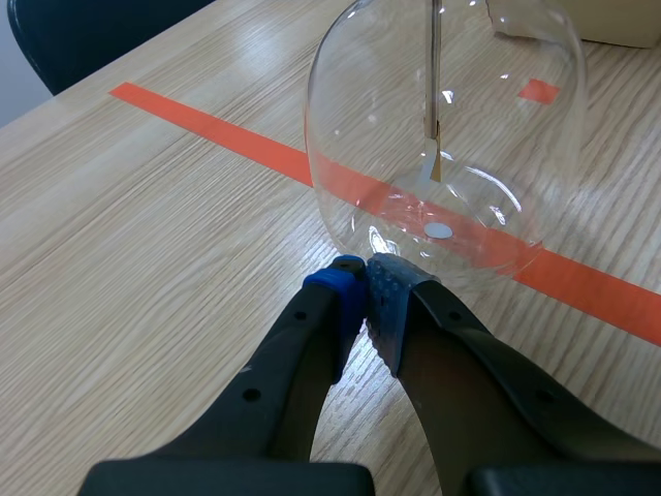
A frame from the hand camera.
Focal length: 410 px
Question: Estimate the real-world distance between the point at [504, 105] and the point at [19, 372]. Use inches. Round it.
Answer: 11 inches

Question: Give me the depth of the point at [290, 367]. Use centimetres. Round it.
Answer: 7 centimetres

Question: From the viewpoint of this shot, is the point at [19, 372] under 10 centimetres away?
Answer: No

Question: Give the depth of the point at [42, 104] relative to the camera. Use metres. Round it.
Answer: 0.37 metres

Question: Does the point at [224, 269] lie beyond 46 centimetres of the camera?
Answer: No

